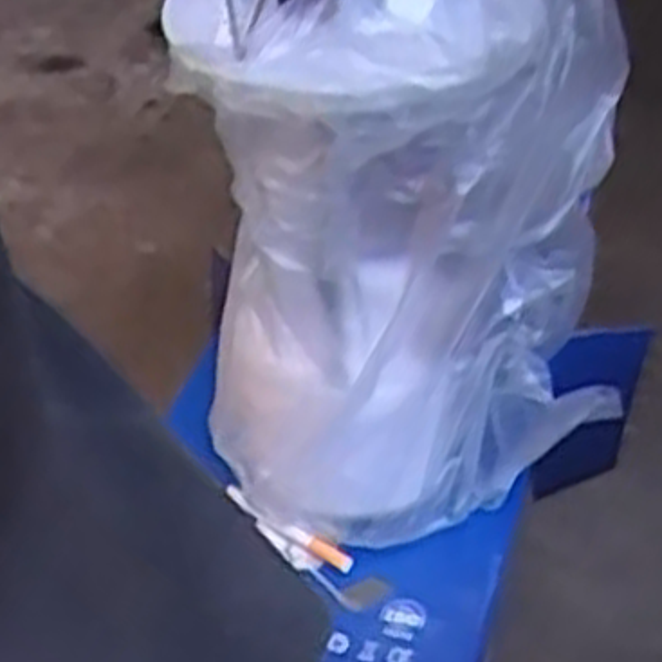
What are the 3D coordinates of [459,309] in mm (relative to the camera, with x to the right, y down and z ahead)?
(61, -10, 645)

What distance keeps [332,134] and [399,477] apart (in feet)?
0.732

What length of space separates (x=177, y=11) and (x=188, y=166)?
81.4 centimetres

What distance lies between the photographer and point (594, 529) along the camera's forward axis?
999 millimetres

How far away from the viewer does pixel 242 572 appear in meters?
0.249

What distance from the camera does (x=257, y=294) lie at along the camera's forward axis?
63.8 centimetres

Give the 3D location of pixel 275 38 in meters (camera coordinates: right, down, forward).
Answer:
(-0.022, -0.115, 0.536)

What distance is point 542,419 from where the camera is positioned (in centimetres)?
70.4

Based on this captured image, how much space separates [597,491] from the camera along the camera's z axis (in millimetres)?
1034

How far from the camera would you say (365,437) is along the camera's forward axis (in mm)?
689

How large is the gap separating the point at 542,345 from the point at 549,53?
7.28 inches

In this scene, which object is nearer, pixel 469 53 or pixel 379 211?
pixel 469 53

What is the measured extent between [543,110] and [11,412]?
402mm

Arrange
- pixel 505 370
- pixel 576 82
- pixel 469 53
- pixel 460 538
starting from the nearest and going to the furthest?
pixel 469 53 < pixel 576 82 < pixel 505 370 < pixel 460 538

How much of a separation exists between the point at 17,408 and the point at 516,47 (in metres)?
0.360

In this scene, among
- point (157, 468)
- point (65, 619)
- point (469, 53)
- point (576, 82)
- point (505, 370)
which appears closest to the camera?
point (65, 619)

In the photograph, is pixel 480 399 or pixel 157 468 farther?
pixel 480 399

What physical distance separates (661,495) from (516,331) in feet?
1.330

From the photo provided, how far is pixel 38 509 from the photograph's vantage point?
0.224 metres

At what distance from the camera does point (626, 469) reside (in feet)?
3.432

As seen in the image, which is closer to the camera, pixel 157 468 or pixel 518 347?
pixel 157 468

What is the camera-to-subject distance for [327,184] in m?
0.546

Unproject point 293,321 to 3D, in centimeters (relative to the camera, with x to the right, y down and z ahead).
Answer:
(-1.7, -0.4, 62.3)
